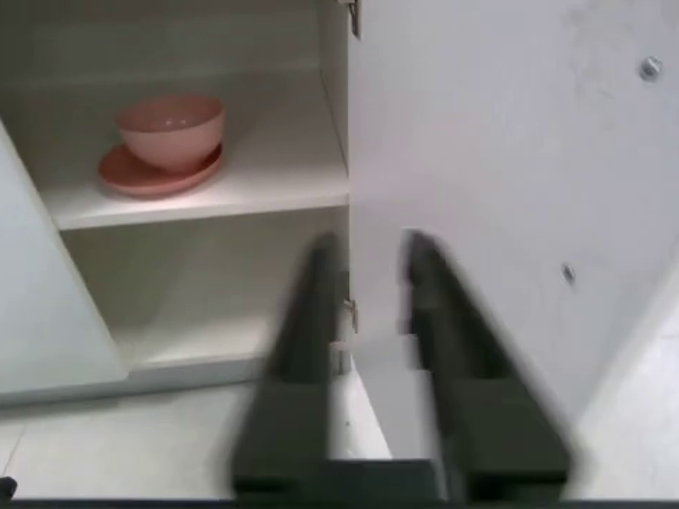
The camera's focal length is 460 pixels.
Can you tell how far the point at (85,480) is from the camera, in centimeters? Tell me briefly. The point at (85,480) has a depth from the camera of 71.4 centimetres.
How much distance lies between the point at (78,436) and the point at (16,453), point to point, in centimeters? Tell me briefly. Taking depth into account, the point at (78,436) and the point at (16,453) are 9.5 centimetres apart.
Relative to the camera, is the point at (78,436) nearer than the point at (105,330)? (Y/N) N
